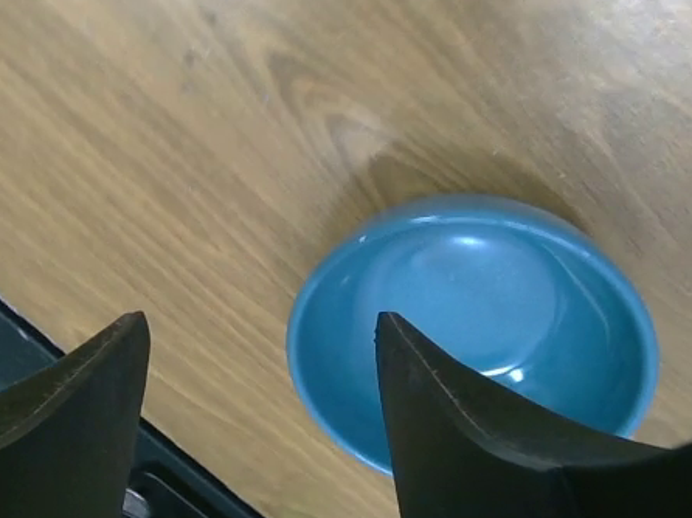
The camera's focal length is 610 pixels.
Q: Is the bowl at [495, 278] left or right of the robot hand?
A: right
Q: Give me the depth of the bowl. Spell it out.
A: two hundred twenty-five millimetres
